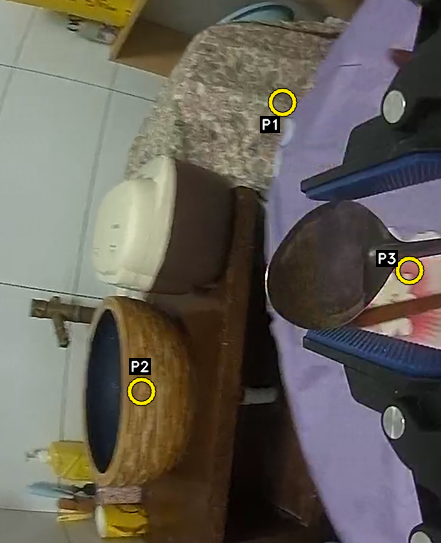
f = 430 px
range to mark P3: 38 centimetres
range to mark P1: 75 centimetres
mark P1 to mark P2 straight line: 57 centimetres
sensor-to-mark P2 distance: 66 centimetres
